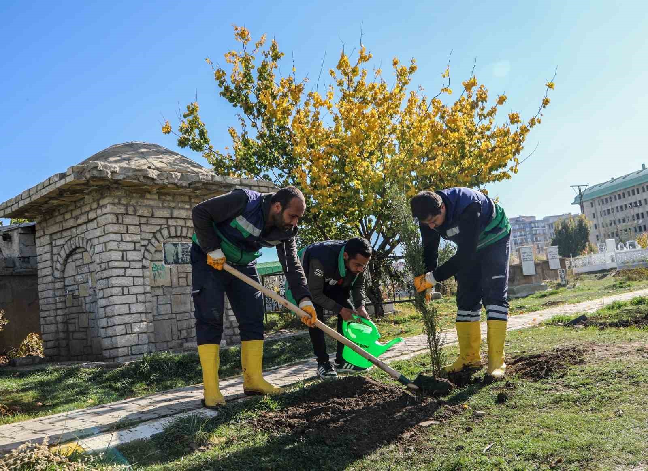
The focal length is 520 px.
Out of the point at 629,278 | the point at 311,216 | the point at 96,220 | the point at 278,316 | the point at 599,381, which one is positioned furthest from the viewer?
the point at 629,278

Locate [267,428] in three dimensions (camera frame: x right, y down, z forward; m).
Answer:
(-0.40, 1.37, 3.69)

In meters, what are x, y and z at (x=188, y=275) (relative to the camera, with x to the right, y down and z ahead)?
(-2.40, 0.70, 9.19)

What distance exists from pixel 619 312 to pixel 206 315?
239 inches

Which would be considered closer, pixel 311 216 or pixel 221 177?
pixel 221 177

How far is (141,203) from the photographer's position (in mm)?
8617

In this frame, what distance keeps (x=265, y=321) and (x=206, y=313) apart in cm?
913

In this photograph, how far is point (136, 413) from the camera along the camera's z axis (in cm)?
457

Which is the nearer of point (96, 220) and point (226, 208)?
point (226, 208)

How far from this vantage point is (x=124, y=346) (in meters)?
7.97

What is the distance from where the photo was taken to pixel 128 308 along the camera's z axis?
8133mm

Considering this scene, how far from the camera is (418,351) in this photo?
21.4 feet

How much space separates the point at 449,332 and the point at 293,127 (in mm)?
5957

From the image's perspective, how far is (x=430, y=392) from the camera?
419 centimetres

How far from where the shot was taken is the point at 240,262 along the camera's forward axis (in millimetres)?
4695

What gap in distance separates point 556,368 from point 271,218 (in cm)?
270

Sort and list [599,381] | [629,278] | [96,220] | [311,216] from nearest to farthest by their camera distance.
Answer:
[599,381] < [96,220] < [311,216] < [629,278]

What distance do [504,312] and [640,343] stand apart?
5.06 feet

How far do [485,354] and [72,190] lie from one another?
674cm

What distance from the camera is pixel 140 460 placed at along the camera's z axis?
3.25m

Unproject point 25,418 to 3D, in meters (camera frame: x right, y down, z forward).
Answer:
(-2.95, 1.81, 5.12)

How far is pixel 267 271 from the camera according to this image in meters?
12.1

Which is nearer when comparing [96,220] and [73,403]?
[73,403]
